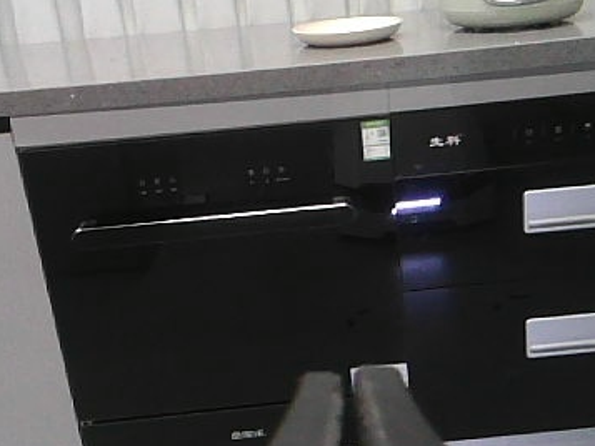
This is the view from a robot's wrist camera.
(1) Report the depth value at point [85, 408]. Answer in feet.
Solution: 4.9 ft
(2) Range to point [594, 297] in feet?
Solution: 4.6 ft
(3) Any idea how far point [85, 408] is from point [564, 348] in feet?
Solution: 2.8 ft
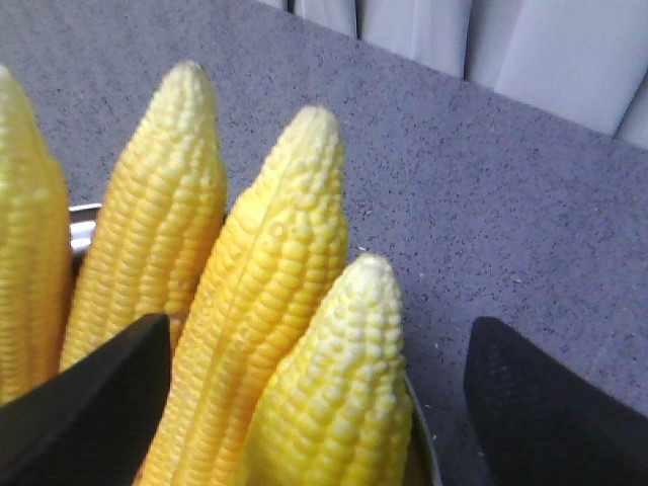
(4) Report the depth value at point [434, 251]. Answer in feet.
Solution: 1.2 ft
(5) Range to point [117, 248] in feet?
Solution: 0.5 ft
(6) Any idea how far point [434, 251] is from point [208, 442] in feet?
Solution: 0.8 ft
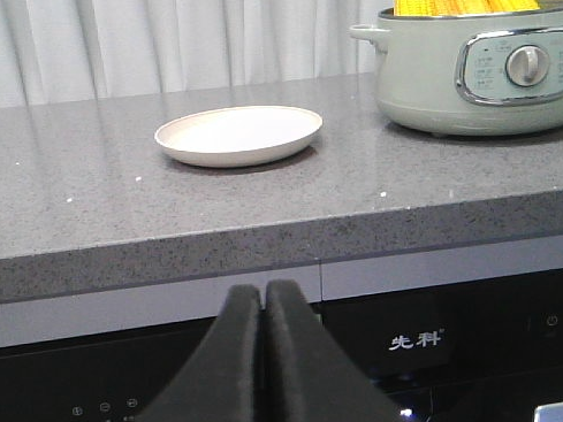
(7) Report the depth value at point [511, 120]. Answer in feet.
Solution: 1.9 ft
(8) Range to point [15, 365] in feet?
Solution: 1.6 ft
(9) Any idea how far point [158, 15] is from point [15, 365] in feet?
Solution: 2.3 ft
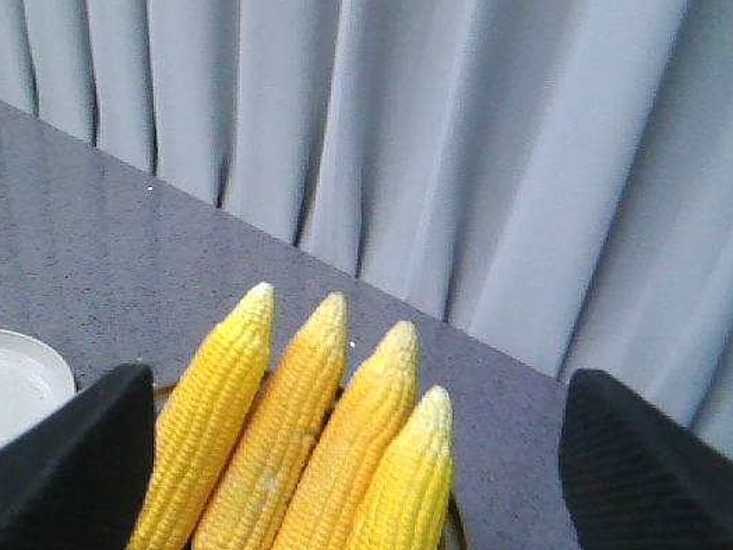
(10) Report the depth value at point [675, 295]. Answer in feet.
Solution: 2.0 ft
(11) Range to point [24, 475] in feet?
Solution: 0.3 ft
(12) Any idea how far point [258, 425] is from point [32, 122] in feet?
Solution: 2.7 ft
